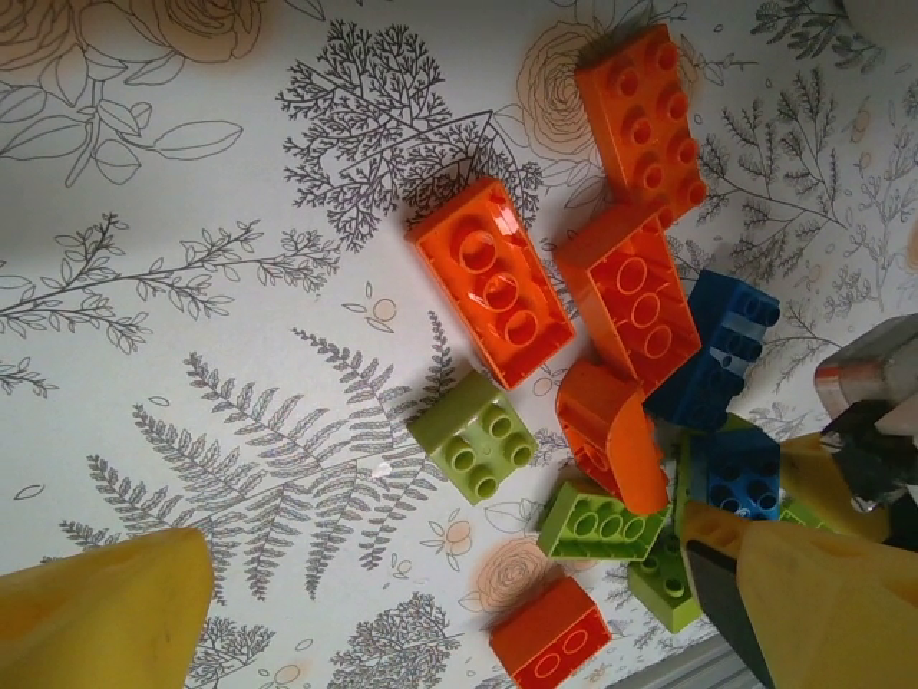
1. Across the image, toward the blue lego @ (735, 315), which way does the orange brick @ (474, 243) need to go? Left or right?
right
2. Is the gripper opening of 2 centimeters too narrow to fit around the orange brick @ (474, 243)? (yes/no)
yes
